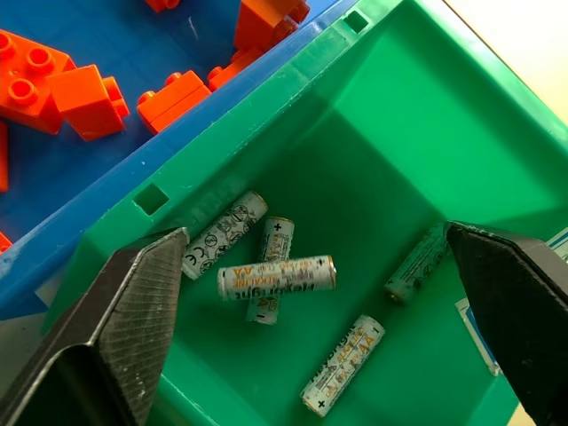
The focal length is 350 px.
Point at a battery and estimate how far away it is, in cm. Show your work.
Location: (366, 333)
Opposite edges: (309, 408), (375, 320)
Size in the image = √((375 − 309)² + (408 − 320)²) = 110 px
Real size ≈ 4.9 cm
Depth = focal length × real size ÷ size in the image = 350 × 4.9 ÷ 110 = 15.6 cm
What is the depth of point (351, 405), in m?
0.152
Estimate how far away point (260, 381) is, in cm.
16.2
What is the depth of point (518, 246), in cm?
7.0
